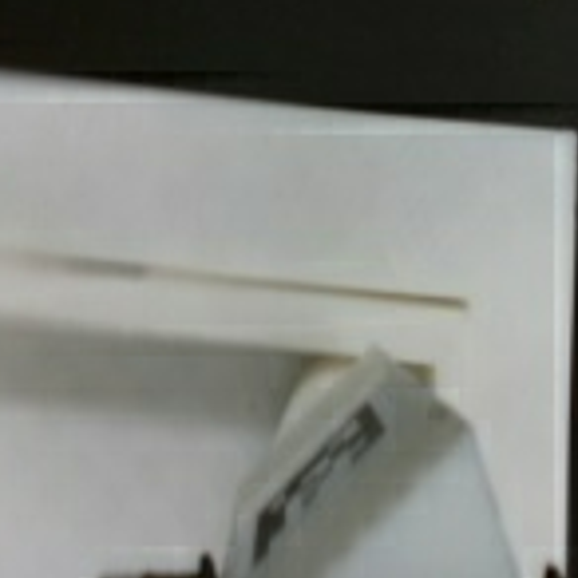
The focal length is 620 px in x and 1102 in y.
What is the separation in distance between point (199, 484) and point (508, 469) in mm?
75

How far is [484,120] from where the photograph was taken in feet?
0.485

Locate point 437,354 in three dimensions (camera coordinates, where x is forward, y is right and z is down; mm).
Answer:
(123, 30, 7)

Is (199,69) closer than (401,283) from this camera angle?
No

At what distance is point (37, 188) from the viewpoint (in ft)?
0.436

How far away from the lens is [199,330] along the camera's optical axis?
12.9 cm

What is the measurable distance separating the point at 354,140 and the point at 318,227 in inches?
0.48

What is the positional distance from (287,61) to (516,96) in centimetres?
5.6

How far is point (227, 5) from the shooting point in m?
0.155

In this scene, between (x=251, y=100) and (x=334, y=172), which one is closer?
(x=334, y=172)

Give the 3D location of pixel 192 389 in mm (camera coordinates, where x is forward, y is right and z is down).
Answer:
(156, -24, 14)

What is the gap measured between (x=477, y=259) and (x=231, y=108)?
0.170 feet

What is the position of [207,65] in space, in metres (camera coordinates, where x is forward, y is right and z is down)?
(0.157, -0.020, -0.031)

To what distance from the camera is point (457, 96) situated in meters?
0.149

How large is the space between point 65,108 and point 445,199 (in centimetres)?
7.7

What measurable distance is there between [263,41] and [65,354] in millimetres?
66

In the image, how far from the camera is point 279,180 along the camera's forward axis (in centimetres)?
12.6

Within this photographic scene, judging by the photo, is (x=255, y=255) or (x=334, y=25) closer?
(x=255, y=255)

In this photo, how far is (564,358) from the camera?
0.391ft

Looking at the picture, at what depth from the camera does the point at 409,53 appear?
0.491 feet

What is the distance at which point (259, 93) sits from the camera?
0.155m
